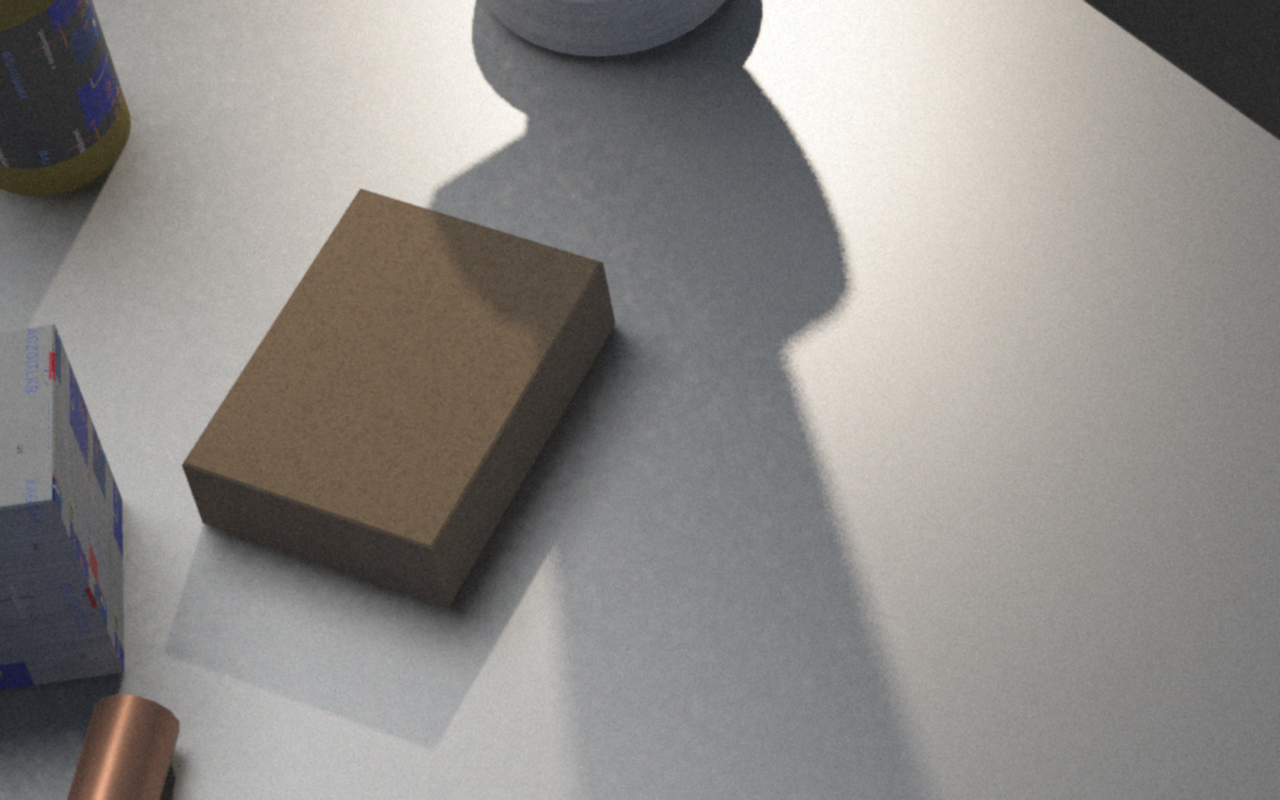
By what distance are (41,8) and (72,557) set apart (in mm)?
208

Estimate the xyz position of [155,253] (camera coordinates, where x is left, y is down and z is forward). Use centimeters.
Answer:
(16.3, -4.9, 135.1)

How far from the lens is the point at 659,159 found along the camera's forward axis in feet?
4.426

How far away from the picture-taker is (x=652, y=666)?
48.32 inches

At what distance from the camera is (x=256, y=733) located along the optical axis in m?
1.230

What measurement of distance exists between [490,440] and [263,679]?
102 mm

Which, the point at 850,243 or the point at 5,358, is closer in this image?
the point at 5,358

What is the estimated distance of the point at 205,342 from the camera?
1.325 metres

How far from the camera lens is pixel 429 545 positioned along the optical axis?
1.223 m

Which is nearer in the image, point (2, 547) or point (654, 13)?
point (2, 547)

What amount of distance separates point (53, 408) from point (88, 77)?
18.5cm

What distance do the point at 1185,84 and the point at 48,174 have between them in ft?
1.265

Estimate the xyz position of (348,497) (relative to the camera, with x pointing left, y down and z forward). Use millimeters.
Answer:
(90, 30, 1238)

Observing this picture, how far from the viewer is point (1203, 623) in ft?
3.979

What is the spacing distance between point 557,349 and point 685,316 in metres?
0.057

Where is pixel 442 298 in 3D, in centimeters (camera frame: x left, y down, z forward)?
(6.3, -3.2, 128.1)

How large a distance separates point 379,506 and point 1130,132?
0.289 metres

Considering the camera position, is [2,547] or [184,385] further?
[184,385]

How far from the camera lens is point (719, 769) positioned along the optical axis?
1202 mm

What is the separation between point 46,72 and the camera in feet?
4.355

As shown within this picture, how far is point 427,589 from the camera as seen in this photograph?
1245mm
